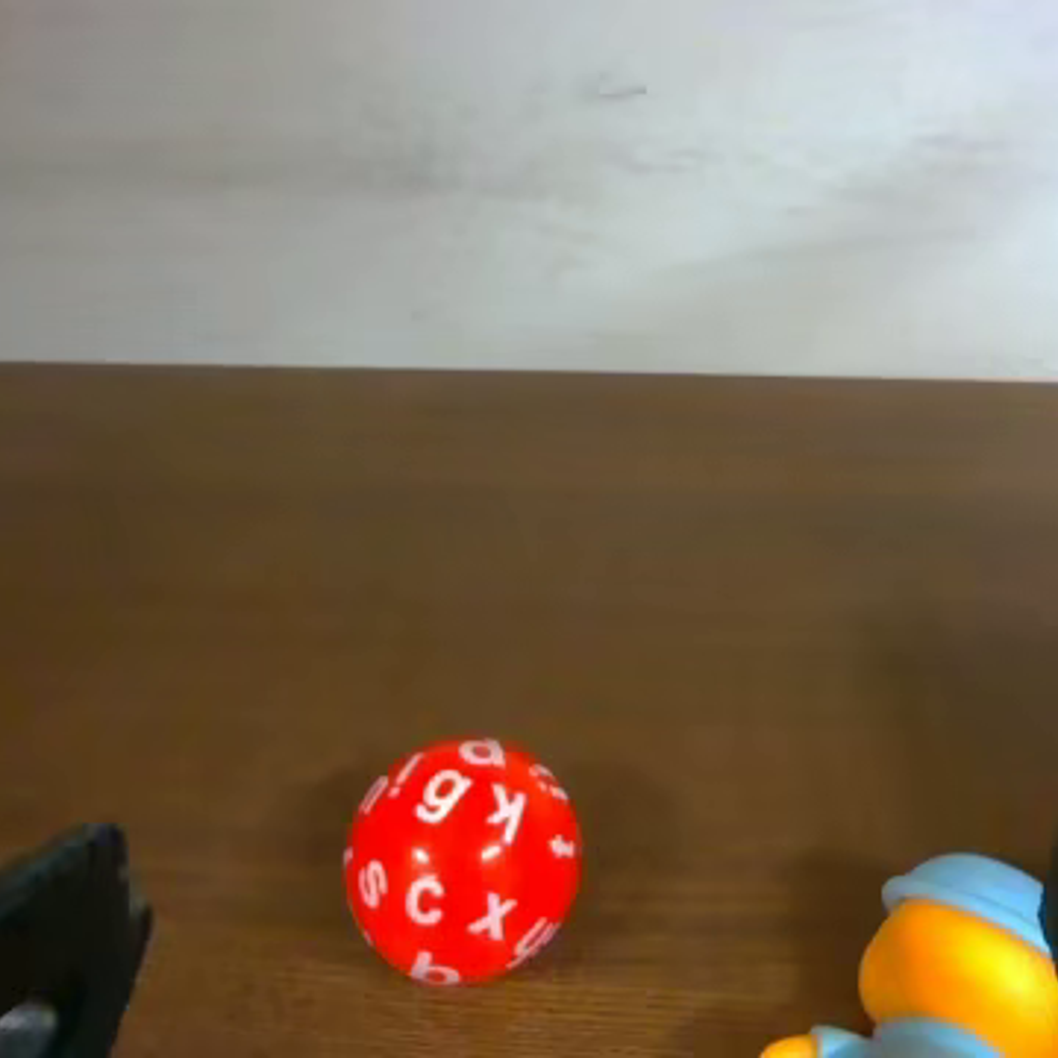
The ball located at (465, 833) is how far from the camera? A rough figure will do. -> 239 millimetres
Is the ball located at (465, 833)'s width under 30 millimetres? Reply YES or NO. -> NO
